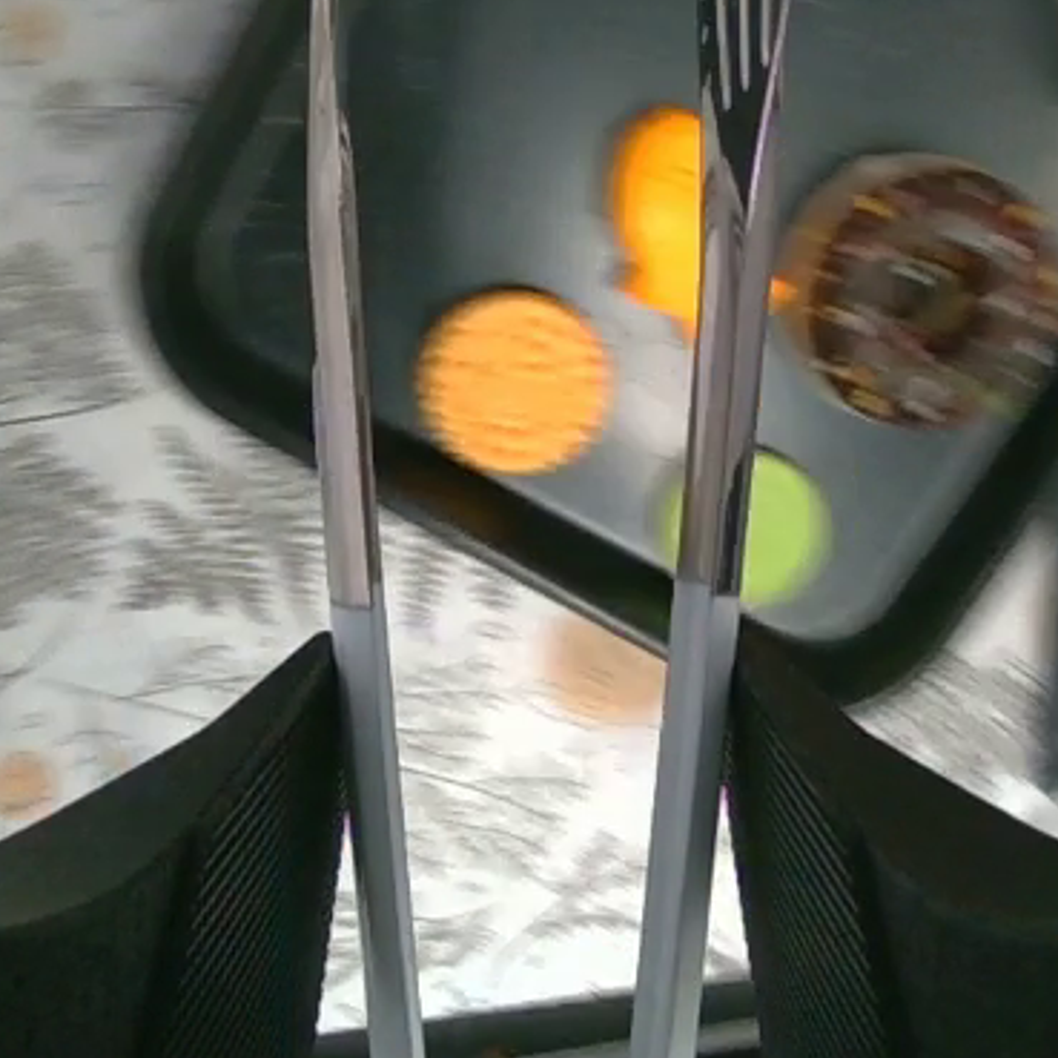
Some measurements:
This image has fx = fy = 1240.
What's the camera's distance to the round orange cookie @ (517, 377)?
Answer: About 31.7 cm from the camera.
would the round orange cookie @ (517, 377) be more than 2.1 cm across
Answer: Yes
